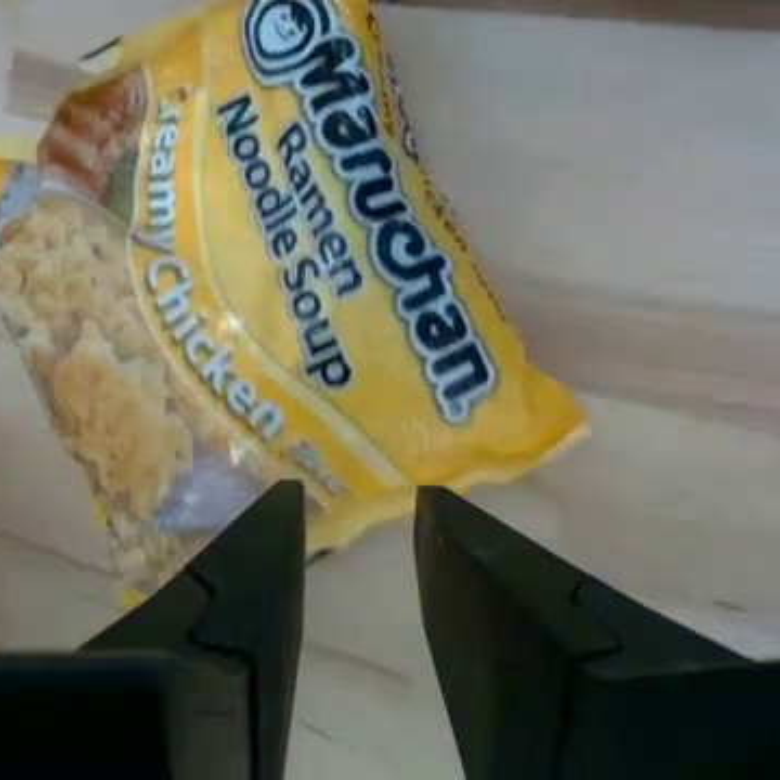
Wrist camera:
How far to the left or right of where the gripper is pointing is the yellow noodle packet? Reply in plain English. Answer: For the yellow noodle packet: 0.8 inches left.
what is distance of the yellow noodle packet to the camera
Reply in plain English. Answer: Close to 5.7 inches.
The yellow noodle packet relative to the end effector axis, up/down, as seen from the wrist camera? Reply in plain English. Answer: Looks like 0.8 inches up.
